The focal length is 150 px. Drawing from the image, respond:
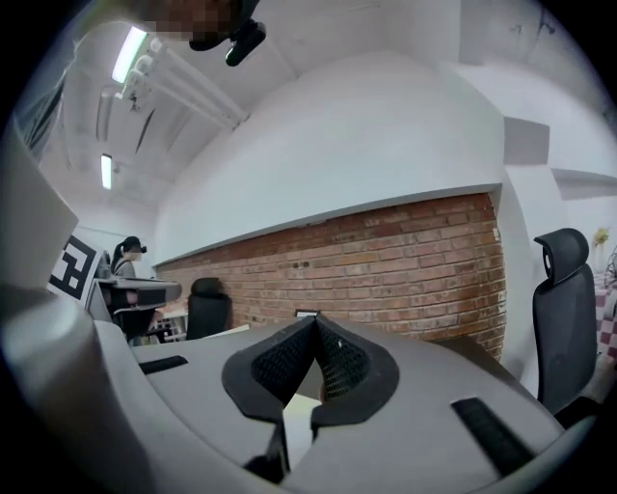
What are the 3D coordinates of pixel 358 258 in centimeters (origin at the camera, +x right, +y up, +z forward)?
(20.7, -5.9, 70.7)

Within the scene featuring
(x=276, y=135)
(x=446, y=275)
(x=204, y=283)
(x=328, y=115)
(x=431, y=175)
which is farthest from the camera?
(x=204, y=283)

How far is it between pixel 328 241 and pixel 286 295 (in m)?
0.410

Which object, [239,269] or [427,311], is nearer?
[427,311]

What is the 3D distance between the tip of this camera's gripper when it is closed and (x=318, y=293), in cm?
69.1

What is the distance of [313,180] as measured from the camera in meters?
0.703

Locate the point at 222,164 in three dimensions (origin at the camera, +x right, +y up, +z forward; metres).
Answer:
(-0.930, 0.807, 1.178)

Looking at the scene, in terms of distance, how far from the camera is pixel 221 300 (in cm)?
102.5

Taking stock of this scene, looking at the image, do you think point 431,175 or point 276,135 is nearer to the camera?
point 431,175

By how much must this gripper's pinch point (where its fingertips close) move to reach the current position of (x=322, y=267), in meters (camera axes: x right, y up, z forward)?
(0.040, -0.063, 0.672)

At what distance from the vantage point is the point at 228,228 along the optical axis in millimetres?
963

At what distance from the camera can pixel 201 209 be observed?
122.2 centimetres

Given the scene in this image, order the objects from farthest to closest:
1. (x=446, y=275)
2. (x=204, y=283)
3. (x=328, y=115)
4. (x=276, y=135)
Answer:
(x=204, y=283)
(x=276, y=135)
(x=328, y=115)
(x=446, y=275)

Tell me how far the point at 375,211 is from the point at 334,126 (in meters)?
0.543

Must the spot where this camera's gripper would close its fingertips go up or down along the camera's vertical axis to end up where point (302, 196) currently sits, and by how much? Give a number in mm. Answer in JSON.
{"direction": "up", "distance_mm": 309}

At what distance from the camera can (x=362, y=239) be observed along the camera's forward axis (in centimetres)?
71.0

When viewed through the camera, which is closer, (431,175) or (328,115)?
(431,175)

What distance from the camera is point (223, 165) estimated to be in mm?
1164

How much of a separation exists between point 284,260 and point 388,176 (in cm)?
72.0

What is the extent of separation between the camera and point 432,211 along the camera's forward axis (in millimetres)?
579

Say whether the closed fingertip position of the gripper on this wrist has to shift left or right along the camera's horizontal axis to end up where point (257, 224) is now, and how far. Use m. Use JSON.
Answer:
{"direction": "left", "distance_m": 0.346}

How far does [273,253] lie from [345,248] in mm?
474

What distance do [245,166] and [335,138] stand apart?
2.394 ft

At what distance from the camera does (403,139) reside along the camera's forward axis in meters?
0.525

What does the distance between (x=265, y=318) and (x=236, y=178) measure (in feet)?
3.511

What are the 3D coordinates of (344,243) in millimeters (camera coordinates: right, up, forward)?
(146, 13, 745)

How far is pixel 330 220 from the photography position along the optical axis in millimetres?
794
